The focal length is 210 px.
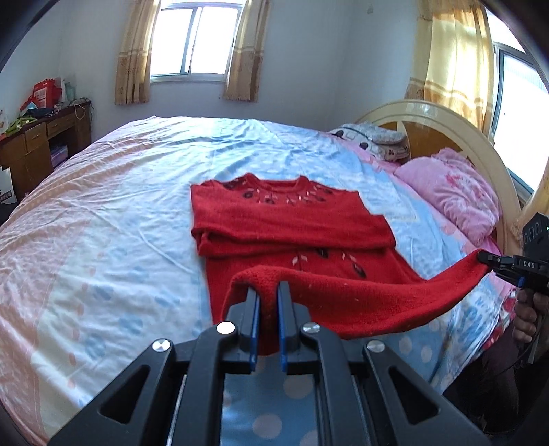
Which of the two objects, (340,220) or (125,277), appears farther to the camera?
(340,220)

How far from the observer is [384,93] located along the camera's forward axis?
4.278 feet

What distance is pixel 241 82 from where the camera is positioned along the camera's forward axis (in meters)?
1.65

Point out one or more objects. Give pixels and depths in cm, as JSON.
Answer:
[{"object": "sweater", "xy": [292, 220], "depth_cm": 35.9}, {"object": "bed", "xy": [120, 213], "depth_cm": 31.5}]

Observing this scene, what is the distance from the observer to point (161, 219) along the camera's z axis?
0.33m

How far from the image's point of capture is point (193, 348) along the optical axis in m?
0.06

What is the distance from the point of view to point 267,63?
5.371 feet

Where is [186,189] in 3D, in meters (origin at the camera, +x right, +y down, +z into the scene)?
(-0.173, -0.094, 0.416)

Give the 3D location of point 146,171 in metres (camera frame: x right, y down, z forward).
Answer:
(-0.315, -0.164, 0.461)

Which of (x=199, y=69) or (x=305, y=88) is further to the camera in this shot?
(x=305, y=88)

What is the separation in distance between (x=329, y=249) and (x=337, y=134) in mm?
1447

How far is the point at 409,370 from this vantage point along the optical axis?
0.154 feet

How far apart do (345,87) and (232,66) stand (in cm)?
123.9

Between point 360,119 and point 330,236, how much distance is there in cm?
182.7

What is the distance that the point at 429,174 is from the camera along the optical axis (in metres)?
0.73

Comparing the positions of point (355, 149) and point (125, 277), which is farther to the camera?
point (355, 149)

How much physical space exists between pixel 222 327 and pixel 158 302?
0.18 metres

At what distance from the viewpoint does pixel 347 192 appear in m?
0.51
